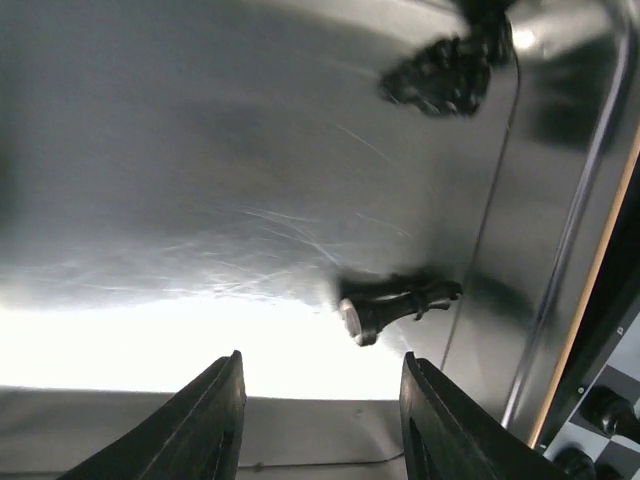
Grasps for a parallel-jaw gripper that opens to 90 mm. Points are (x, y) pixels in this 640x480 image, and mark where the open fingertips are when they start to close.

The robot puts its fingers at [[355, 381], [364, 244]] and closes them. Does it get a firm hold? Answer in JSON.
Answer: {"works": true}

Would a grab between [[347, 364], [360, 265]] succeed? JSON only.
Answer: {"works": true}

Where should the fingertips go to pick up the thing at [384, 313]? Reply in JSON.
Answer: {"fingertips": [[353, 365], [385, 258]]}

